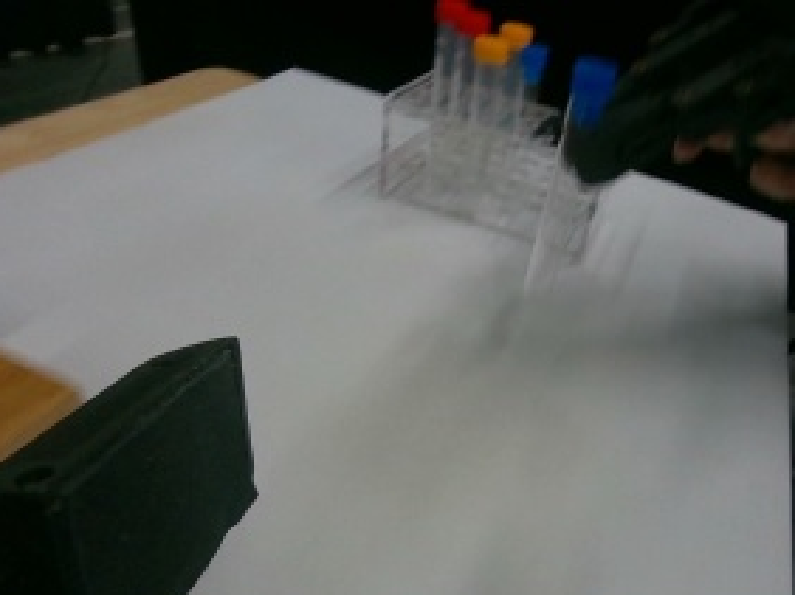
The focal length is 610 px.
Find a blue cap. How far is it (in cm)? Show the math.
Location: (596, 71)
Endpoints: (581, 126), (599, 57)
Size in pixels = √((599 - 581)² + (126 - 57)²) = 71 px
Real size ≈ 2.8 cm
Distance from the camera = focal length · real size / size in pixels = 610 · 2.8 / 71 = 24.1 cm
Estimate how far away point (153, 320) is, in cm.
30.9
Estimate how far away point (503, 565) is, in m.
0.236
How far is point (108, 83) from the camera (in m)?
2.002
